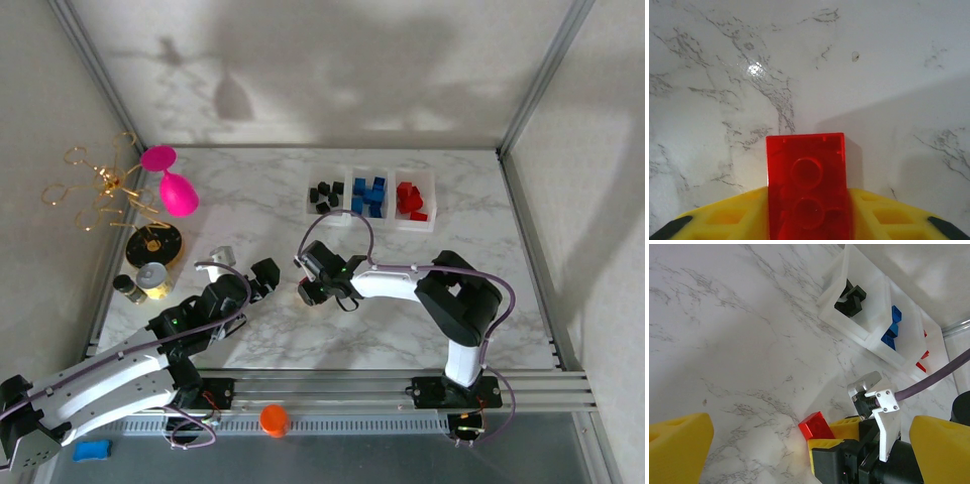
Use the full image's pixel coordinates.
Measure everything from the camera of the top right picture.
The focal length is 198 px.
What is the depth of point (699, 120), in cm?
10.9
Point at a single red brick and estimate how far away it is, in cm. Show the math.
Pixel: (807, 185)
Opposite edges: (768, 189), (846, 186)
Apparent size = sqrt((846 - 768)^2 + (189 - 186)^2) = 78 px
Physical size: about 3.4 cm
Depth = focal length * physical size / apparent size = 198 * 3.4 / 78 = 8.6 cm
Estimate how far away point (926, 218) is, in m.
0.062
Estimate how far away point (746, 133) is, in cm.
10.5
